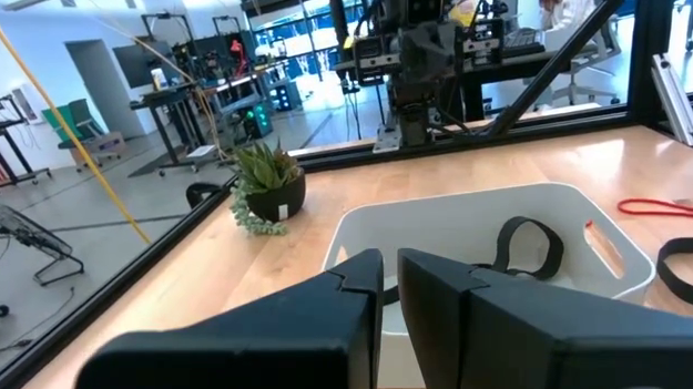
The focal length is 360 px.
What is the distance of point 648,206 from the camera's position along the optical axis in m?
0.37

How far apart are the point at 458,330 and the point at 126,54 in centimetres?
451.2

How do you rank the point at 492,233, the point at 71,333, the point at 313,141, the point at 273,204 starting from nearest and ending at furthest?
1. the point at 492,233
2. the point at 71,333
3. the point at 273,204
4. the point at 313,141

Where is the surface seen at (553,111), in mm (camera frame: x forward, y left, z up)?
(677, -396, 159)

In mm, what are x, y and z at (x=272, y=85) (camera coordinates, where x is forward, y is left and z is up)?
(4584, 942, 1378)

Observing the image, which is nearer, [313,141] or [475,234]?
[475,234]

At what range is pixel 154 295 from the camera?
435 mm

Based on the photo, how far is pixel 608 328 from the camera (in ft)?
0.14

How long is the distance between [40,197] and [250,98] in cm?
299.0

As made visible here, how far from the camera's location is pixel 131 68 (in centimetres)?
372.4

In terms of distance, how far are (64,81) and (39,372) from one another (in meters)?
5.93

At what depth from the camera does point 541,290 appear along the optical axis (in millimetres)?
61

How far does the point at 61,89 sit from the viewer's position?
191.37 inches

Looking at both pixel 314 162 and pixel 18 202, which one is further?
pixel 18 202

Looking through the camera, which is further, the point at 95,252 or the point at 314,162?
the point at 95,252

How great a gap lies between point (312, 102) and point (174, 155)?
180.8cm

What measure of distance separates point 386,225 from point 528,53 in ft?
3.08

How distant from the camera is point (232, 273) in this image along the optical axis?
44.2 centimetres

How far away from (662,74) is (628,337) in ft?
2.17

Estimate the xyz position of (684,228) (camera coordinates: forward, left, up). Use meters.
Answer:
(0.328, -0.317, -0.032)

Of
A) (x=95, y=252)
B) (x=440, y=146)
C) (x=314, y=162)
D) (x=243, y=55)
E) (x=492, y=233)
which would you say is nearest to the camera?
(x=492, y=233)

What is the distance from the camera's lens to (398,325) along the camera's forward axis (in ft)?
1.00

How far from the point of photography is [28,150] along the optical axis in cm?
475.3
